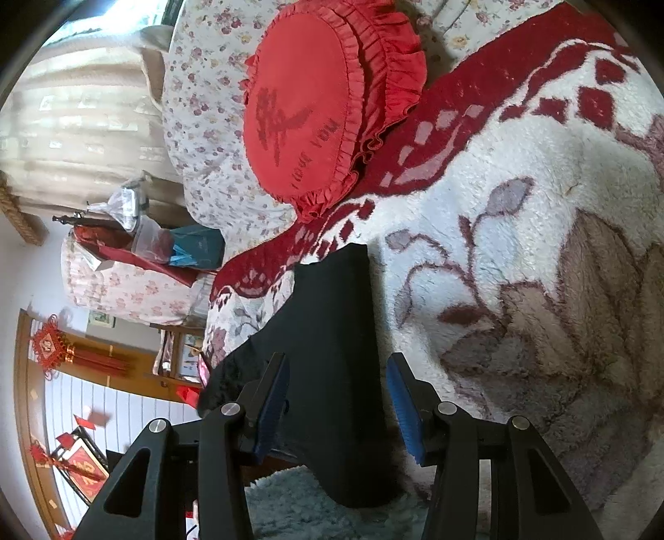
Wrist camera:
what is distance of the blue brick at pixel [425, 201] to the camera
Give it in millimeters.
can't see any blue brick
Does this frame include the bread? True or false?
false
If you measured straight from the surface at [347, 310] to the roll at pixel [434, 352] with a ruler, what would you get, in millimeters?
not in view
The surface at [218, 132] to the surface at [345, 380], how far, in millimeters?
675 millimeters
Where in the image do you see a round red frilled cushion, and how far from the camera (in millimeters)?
[307, 104], 254 millimeters
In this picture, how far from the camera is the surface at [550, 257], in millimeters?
78 millimeters
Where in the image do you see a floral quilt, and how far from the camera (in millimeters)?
[208, 137], 538 millimeters
